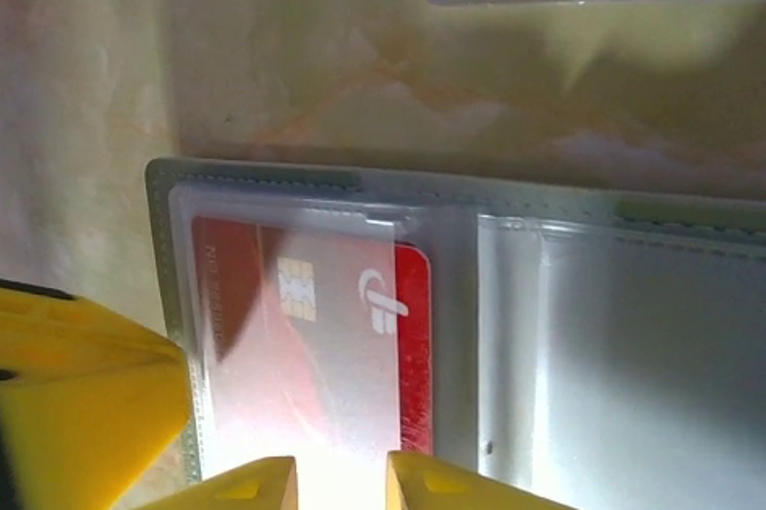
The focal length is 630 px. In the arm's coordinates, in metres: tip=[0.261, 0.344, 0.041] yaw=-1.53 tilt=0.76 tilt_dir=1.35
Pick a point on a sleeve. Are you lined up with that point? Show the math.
Sleeve: pixel (310, 334)
Where the gripper would land, going straight down: (416, 431)
Error right in the image: about -0.024 m
Error up in the image: about 0.011 m
Image right, in the arm's axes = (cos(yaw), sin(yaw)) = (cos(-1.53), sin(-1.53)) = (0.041, -0.999)
Image up, in the arm's axes = (-sin(yaw), cos(yaw)) = (0.999, 0.041)
Move = error right * image right + error up * image up = -0.024 * (0.041, -0.999) + 0.011 * (0.999, 0.041) = (0.010, 0.024) m
New position = tip + move = (0.261, 0.344) + (0.010, 0.024) = (0.271, 0.368) m
Length of the move = sqrt(0.010^2 + 0.024^2) = 0.026 m
Lined up (within 0.02 m)? 0.026 >= 0.02, so no
